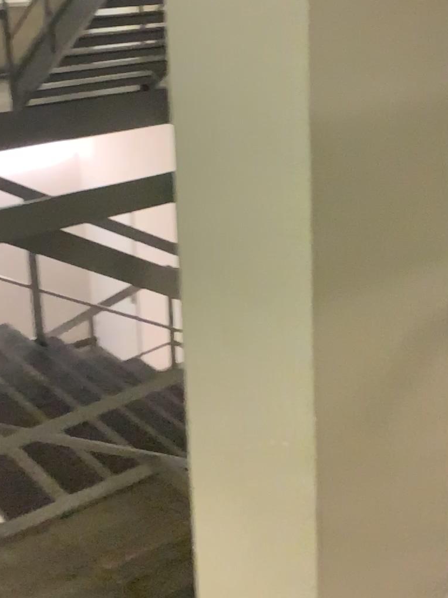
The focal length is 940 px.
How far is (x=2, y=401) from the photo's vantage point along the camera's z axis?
4.00 m

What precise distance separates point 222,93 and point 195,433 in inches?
25.6

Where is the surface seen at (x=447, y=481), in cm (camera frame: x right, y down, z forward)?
(41, 33, 178)

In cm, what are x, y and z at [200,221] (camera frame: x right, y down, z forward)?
(-4, -13, 162)

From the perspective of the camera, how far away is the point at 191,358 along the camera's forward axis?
5.69 ft

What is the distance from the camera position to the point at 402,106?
1455 millimetres

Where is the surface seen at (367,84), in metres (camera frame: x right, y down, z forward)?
(0.22, -0.33, 1.42)

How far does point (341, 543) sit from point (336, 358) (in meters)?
0.33

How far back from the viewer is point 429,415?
1.70m

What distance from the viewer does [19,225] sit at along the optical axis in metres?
2.17

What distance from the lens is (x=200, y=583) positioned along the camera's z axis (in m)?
1.90

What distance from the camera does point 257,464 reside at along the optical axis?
166 centimetres

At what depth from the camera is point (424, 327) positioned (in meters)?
1.62

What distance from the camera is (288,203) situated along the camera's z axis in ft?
4.73
